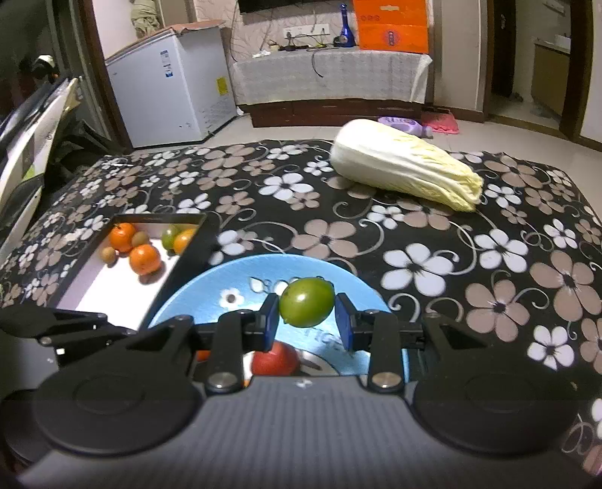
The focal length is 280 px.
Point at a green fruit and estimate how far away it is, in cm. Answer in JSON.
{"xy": [307, 307], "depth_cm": 13.9}
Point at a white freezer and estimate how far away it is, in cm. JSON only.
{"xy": [173, 85], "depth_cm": 155.7}
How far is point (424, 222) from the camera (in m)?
0.312
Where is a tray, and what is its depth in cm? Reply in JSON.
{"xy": [124, 216], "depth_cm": 33.9}
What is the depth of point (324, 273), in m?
0.238
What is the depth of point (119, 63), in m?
1.489
